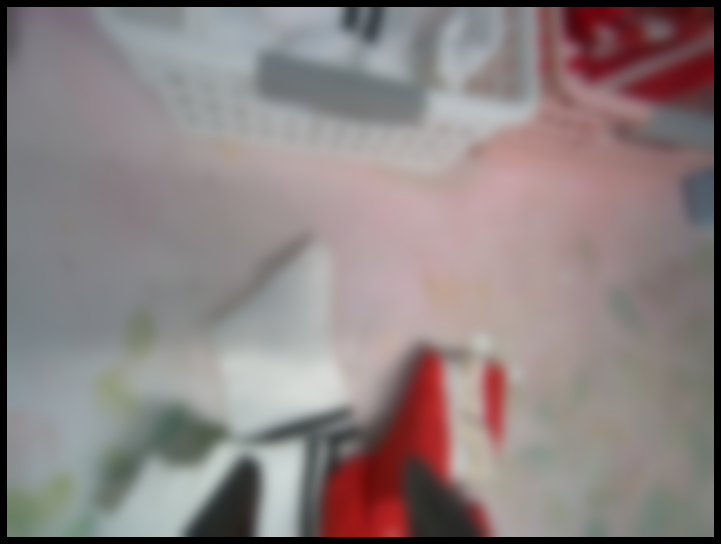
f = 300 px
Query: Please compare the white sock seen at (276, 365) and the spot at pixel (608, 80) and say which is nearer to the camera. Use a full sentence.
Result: Depth-wise, of the white sock seen at (276, 365) and the spot at pixel (608, 80), the nearer is the white sock seen at (276, 365).
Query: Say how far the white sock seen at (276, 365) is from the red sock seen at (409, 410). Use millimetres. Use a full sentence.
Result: The estimated distance from the red sock seen at (409, 410) to the white sock seen at (276, 365) is 90 millimetres.
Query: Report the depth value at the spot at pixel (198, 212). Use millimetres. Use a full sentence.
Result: The estimated depth of the spot at pixel (198, 212) from the camera is 190 millimetres.
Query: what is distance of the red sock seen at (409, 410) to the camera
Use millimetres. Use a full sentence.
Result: The depth at the red sock seen at (409, 410) is 191 millimetres.
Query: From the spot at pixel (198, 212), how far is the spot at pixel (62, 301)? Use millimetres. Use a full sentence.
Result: The 3D distance between the spot at pixel (198, 212) and the spot at pixel (62, 301) comes to 92 millimetres.
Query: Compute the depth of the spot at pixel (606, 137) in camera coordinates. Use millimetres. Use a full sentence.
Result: The distance from the camera to the spot at pixel (606, 137) is 227 millimetres.
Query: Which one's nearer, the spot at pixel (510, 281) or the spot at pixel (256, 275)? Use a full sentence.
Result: In the depth comparison of the spot at pixel (510, 281) and the spot at pixel (256, 275), the closer one is the spot at pixel (256, 275).
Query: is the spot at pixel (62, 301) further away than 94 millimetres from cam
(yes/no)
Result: yes
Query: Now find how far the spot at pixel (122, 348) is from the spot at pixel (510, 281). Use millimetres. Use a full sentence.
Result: A straight line from the spot at pixel (510, 281) to the spot at pixel (122, 348) would be 281 millimetres long.
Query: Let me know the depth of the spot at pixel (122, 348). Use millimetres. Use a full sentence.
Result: The z-distance from the camera to the spot at pixel (122, 348) is 165 millimetres.
